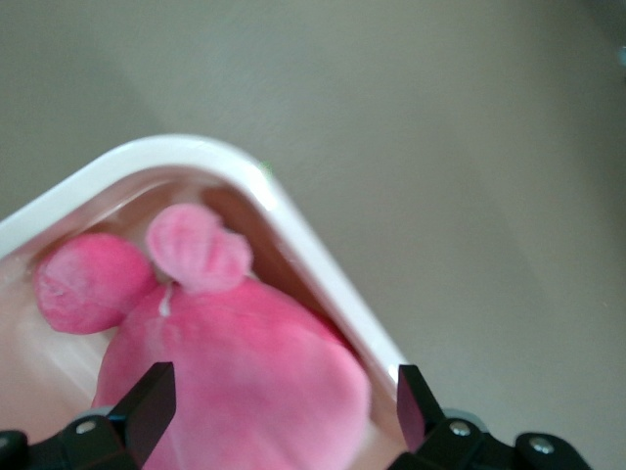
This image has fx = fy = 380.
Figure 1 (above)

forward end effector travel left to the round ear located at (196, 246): 5.9 cm
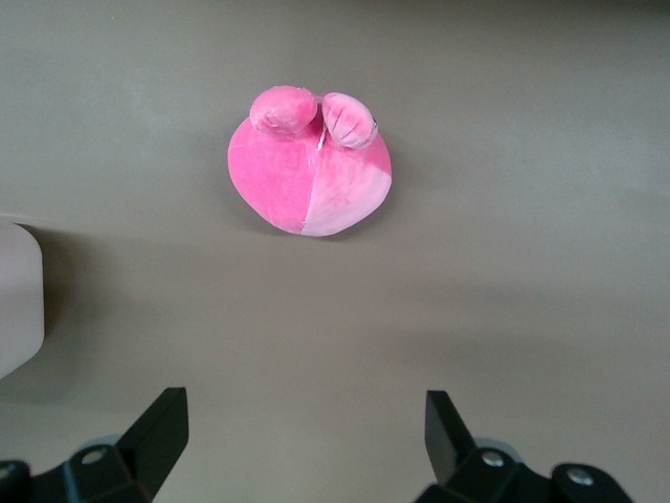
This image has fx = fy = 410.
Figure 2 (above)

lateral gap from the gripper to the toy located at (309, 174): left by 1.4 cm
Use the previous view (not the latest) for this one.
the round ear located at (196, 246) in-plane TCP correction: left by 5.7 cm, up by 4.8 cm
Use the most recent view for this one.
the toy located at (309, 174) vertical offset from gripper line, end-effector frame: up by 10.8 cm
